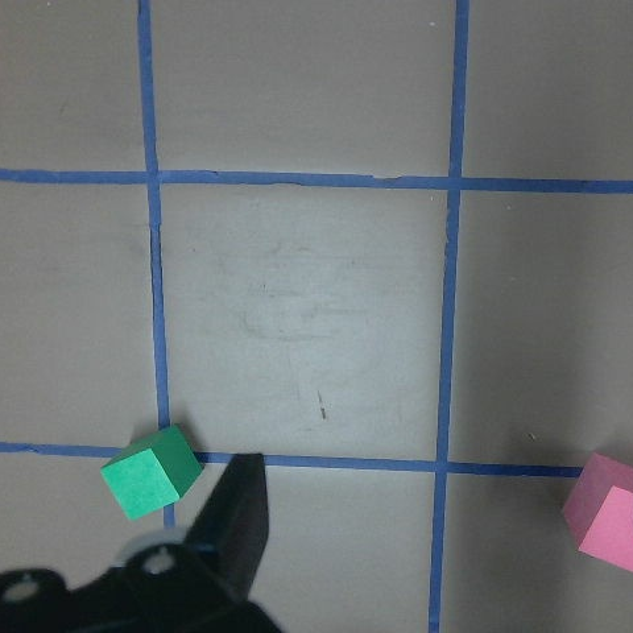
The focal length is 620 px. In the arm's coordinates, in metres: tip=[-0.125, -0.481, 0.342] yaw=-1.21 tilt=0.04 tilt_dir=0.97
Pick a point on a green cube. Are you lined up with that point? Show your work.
Green cube: at (153, 471)
Where the gripper would land: (438, 286)
Error right in the image ≈ -0.226 m
Error up in the image ≈ -0.140 m
Image right, in the arm's axes = (cos(yaw), sin(yaw)) = (cos(-1.21), sin(-1.21)) = (0.353, -0.936)
Image up, in the arm's axes = (-sin(yaw), cos(yaw)) = (0.936, 0.353)
Move = error right × image right + error up × image up = -0.226 × (0.353, -0.936) + (-0.140) × (0.936, 0.353) = (-0.211, 0.162) m
Goal = tip + move = (-0.125, -0.481) + (-0.211, 0.162) = (-0.336, -0.319) m
Length of the move = √((-0.211)² + 0.162²) = 0.266 m
Lined up (within 0.02 m)? 0.266 ≥ 0.02, so no
